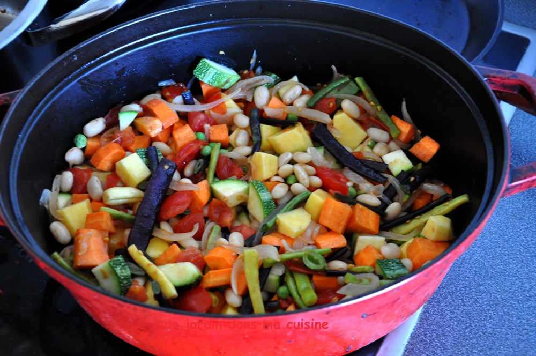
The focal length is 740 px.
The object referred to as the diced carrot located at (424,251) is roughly 2.7 cm long.
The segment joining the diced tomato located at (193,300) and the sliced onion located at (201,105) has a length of 16.1 cm.
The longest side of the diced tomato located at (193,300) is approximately 2.4 cm.
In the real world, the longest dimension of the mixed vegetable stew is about 27.9 cm.
